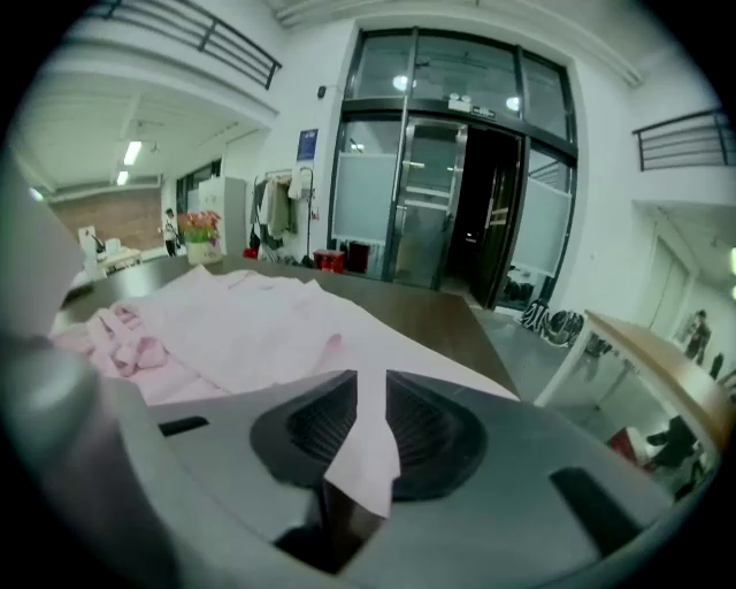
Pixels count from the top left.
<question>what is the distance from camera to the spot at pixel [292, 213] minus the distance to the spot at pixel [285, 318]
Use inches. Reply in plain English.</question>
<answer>Depth-wise, the spot at pixel [292, 213] exceeds the spot at pixel [285, 318] by 73.1 in.</answer>
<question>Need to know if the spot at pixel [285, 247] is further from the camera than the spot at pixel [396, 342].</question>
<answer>Yep</answer>
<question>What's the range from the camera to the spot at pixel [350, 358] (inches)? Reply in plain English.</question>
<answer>The spot at pixel [350, 358] sits 7.6 in from the camera.</answer>
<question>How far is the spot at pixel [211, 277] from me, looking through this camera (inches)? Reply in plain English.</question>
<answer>The spot at pixel [211, 277] lies at roughly 13.4 in from the camera.</answer>
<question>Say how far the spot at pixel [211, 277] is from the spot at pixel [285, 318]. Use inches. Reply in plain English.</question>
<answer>A straight line from the spot at pixel [211, 277] to the spot at pixel [285, 318] would be 11.3 in long.</answer>
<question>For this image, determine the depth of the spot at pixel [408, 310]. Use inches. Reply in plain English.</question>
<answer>The camera is separated from the spot at pixel [408, 310] by 13.7 in.</answer>
